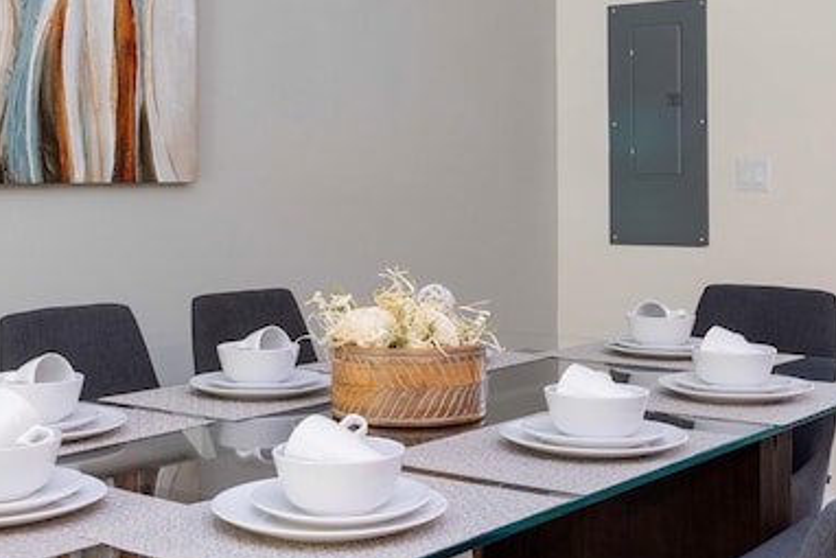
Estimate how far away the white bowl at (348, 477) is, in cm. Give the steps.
Edge pixels: (276, 478), (402, 467)
Physical size ~ 14.2 cm
Apparent size = sqrt((402 - 276)**2 + (478 - 467)**2) = 126 px
Focal length ~ 1340 px
Distance from the camera = focal length * physical size / apparent size = 1340 * 14.2 / 126 = 151.0 cm
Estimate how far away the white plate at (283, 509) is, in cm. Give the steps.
Edge pixels: (250, 501), (432, 500)
Physical size ~ 21.1 cm
Apparent size = sqrt((432 - 250)**2 + (501 - 500)**2) = 182 px
Distance from the camera = focal length * physical size / apparent size = 1340 * 21.1 / 182 = 155.4 cm
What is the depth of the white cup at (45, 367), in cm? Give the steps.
Edge pixels: (15, 375), (74, 369)
Physical size ~ 9.6 cm
Apparent size = sqrt((74 - 15)**2 + (375 - 369)**2) = 59 px
Distance from the camera = focal length * physical size / apparent size = 1340 * 9.6 / 59 = 218.0 cm
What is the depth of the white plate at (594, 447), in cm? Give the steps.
Edge pixels: (500, 434), (688, 440)
Physical size ~ 26.9 cm
Apparent size = sqrt((688 - 500)**2 + (440 - 434)**2) = 188 px
Distance from the camera = focal length * physical size / apparent size = 1340 * 26.9 / 188 = 191.7 cm
